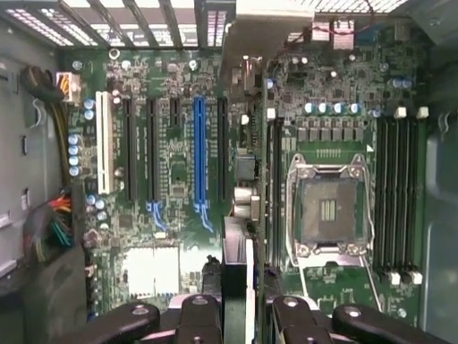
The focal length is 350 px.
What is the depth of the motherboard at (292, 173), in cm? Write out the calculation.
Real span ≈ 31.6 cm
Edge pixels: (69, 169), (422, 176)
Span in pixels = √((422 − 69)² + (176 − 169)²) = 353 px
Depth = focal length × real span ÷ span in pixels = 350 × 31.6 ÷ 353 = 31.3 cm
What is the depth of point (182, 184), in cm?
31.5
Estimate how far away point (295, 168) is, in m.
0.316
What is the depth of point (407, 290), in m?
0.330
